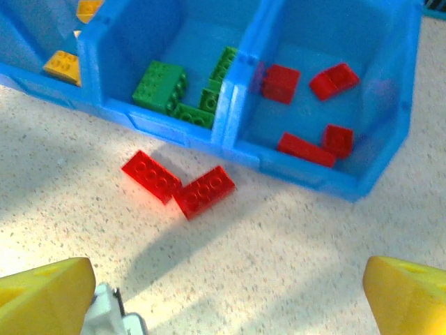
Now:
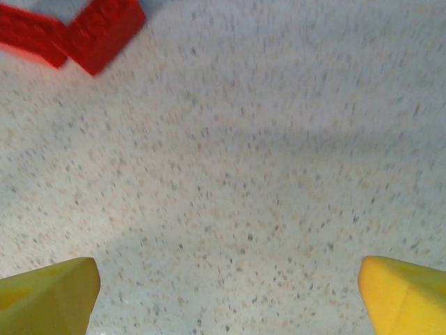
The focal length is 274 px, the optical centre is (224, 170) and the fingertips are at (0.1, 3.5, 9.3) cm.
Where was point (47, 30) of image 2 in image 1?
[168, 183]
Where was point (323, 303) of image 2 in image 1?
out of view
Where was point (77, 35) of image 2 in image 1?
[188, 194]
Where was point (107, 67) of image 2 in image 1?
[198, 215]
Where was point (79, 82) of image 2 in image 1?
[175, 218]
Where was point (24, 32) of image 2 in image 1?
[153, 178]
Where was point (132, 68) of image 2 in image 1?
[216, 222]
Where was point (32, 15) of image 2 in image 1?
[162, 168]
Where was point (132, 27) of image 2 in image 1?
[224, 195]
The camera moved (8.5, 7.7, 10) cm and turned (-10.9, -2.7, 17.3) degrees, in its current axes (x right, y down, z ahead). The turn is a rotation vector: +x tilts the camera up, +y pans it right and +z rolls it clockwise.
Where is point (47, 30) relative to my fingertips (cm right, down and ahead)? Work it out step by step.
Match in image 1: (168, 183)
Lens distortion: small
With the camera's turn undone = (168, 183) rotated by (10.9, 2.7, -17.3) degrees = (180, 146)
Disparity in x = 180 - 47 = 133 px
Pixels from centre = 180 - 224 = -44 px
Depth = (focal length * move right - pixels from centre * move ahead) / disparity = (274 * 8.5 - (-44) * 10) / 133 = (2329 - (-440)) / 133 = 2769 / 133 = 20.8 cm
Right of the camera ≈ -13.6 cm
Down from the camera ≈ -10.8 cm
Offset = (right, down, depth) - fingertips = (-13.6, -10.8, 20.8) - (0.1, 3.5, 9.3) = (-13.7, -14.3, 11.5) cm
Between the fingers? no
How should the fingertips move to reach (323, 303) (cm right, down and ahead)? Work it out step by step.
Match in image 1: out of view, so can't triangulate
Depth ≈ 16.5 cm
Right of the camera = (x - centre x) * depth / focal length = (323 - 224) * 16.5 / 274 = 6.0 cm
Down from the camera = (y - centre y) * depth / focal length = (303 - 170) * 16.5 / 274 = 8.0 cm
Offset = (right, down, depth) - fingertips = (6.0, 8.0, 16.5) - (0.1, 3.5, 9.3) = (5.9, 4.5, 7.2) cm
Between the fingers? no
